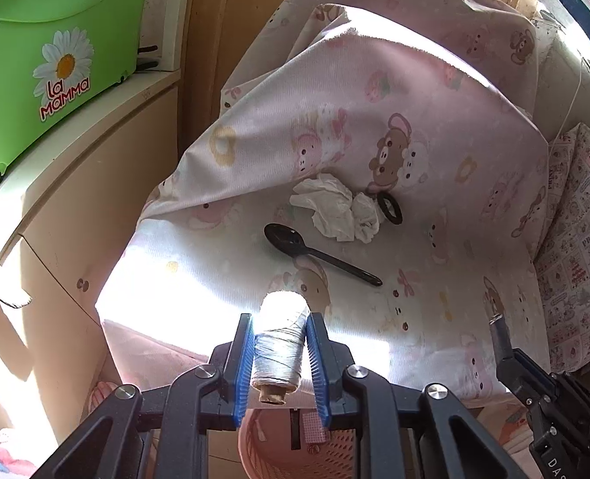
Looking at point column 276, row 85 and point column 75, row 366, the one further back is point column 75, row 366.
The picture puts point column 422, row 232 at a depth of 31.1 cm.
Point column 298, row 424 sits 48.0 cm from the camera.
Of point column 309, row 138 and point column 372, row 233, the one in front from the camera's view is point column 309, row 138.
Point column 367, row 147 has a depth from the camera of 25.8 cm.
